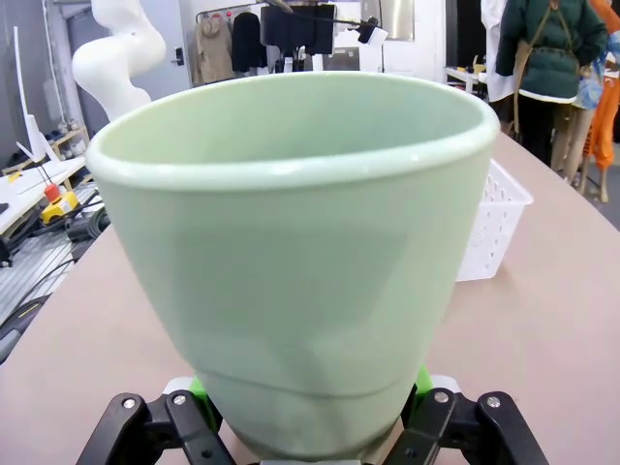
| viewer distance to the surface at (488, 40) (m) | 1.614 |
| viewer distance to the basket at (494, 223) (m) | 0.209 |
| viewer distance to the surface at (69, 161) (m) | 0.965 |
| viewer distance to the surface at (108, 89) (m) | 0.586 |
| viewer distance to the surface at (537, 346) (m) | 0.192 |
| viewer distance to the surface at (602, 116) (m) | 1.685 |
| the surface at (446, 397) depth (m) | 0.094 |
